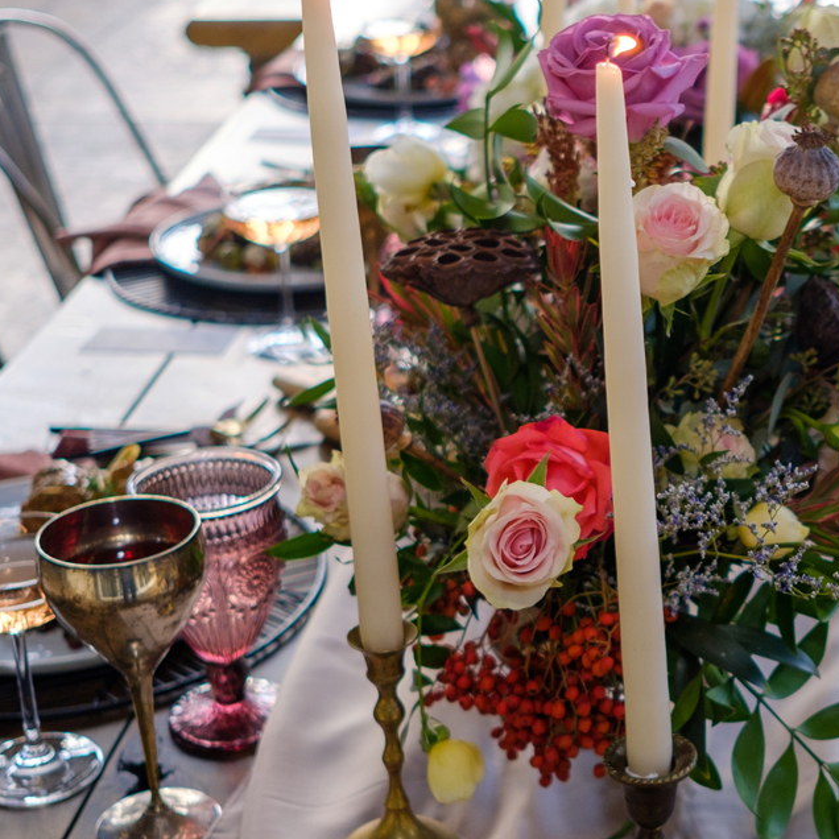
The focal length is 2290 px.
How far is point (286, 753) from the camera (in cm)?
123.5
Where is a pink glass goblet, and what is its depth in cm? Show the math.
Location: (227, 589)
Edges: (224, 447), (227, 753)
Size in pixels = sqrt((227 - 224)**2 + (753 - 447)**2) = 306 px
Physical size ~ 17.1 cm
Distance = focal length * physical size / size in pixels = 2290 * 17.1 / 306 = 128.0 cm
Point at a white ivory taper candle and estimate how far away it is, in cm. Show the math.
Location: (629, 449)
Edges: (611, 63), (649, 772)
Size in pixels = sqrt((649 - 611)**2 + (772 - 63)**2) = 710 px
Physical size ~ 28.4 cm
Distance = focal length * physical size / size in pixels = 2290 * 28.4 / 710 = 91.6 cm
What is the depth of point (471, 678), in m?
1.074
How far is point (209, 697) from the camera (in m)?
1.324
